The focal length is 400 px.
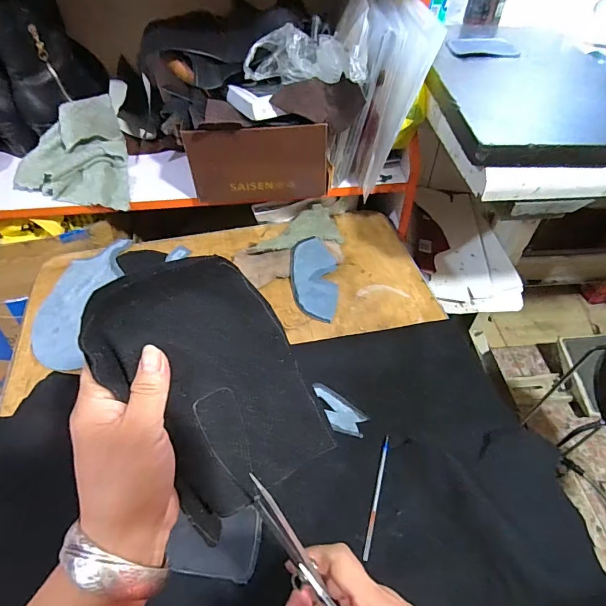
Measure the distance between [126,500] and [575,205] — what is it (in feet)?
1.85

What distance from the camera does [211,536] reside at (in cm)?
26.5

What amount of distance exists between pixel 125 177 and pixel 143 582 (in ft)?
2.10

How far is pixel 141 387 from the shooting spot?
0.783 ft

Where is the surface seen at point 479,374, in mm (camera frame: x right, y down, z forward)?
(222, 90, 508)

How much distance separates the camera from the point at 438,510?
1.345 ft

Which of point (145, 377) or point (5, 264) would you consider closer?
point (145, 377)

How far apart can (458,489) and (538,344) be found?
3.261 ft

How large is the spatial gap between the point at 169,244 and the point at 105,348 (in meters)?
0.50

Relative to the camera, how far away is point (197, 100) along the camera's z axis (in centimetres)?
61.1

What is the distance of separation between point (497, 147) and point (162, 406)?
42.5cm

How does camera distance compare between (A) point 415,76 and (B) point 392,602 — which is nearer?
(B) point 392,602

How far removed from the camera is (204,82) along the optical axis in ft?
2.03

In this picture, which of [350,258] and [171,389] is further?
[350,258]

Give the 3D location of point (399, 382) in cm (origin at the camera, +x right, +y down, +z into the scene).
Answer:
(12.3, 10.1, 51.5)

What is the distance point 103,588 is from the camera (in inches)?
7.84

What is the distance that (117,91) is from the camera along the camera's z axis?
2.585 ft

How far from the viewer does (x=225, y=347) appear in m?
0.29

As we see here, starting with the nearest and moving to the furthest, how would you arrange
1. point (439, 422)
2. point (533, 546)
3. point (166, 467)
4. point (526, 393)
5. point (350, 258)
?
point (166, 467), point (533, 546), point (439, 422), point (350, 258), point (526, 393)

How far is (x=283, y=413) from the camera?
0.31 m

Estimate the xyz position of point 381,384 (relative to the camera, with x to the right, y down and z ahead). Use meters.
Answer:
(0.100, 0.104, 0.516)

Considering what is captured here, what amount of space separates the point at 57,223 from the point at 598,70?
0.88m

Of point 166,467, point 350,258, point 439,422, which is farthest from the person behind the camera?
point 350,258
